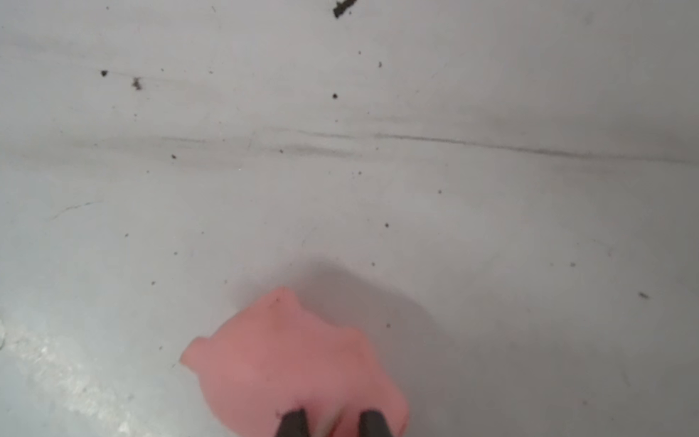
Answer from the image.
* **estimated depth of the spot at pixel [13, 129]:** 5 in
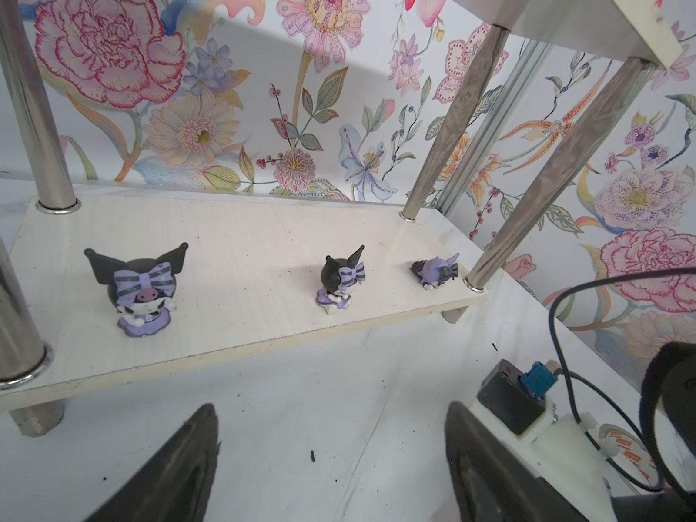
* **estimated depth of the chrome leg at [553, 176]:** 13 in
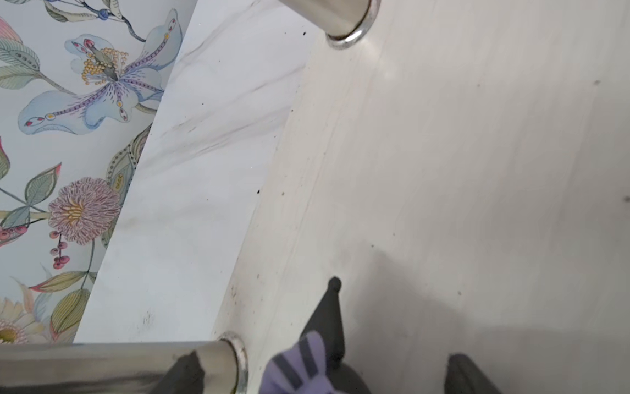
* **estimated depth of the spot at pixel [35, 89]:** 18 in
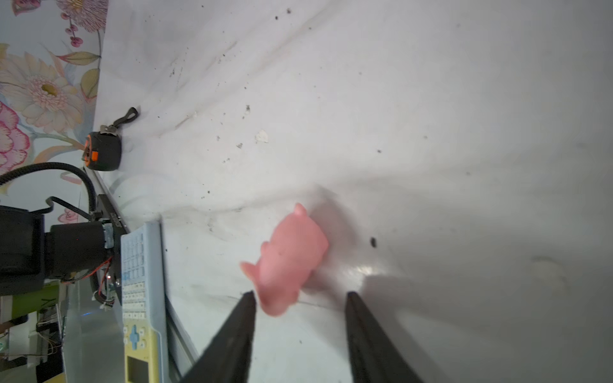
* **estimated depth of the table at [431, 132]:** 3 in
